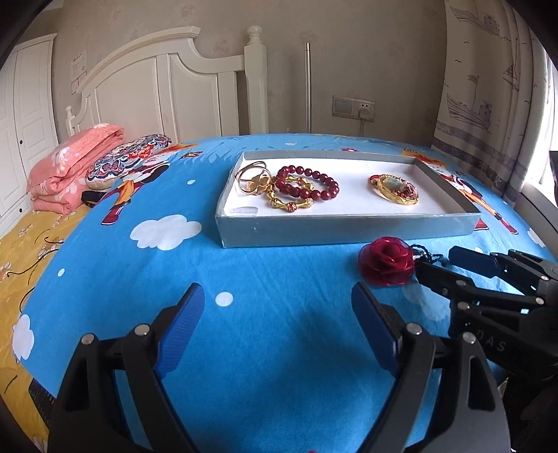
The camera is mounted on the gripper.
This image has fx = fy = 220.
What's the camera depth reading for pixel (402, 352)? about 6.1cm
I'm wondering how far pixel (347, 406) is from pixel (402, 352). about 5.4cm
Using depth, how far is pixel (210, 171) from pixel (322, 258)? about 24.3cm
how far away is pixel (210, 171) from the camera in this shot about 32.8cm
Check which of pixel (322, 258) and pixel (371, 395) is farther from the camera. pixel (322, 258)
